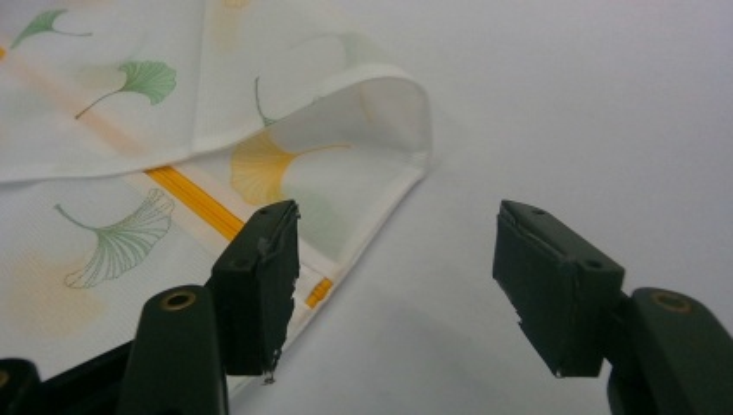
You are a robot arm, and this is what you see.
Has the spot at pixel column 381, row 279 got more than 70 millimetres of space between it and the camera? yes
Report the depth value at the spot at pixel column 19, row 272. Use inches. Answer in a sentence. The distance from the camera to the spot at pixel column 19, row 272 is 6.6 inches.
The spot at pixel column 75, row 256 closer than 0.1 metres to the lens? no
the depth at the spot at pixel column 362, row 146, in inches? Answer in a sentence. Along the camera's viewing axis, the spot at pixel column 362, row 146 is 7.7 inches out.
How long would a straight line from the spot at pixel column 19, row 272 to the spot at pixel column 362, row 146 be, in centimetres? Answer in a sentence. The Euclidean distance from the spot at pixel column 19, row 272 to the spot at pixel column 362, row 146 measures 16.8 centimetres.
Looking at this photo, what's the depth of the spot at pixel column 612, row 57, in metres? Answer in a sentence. The distance between the lens and the spot at pixel column 612, row 57 is 0.230 metres.
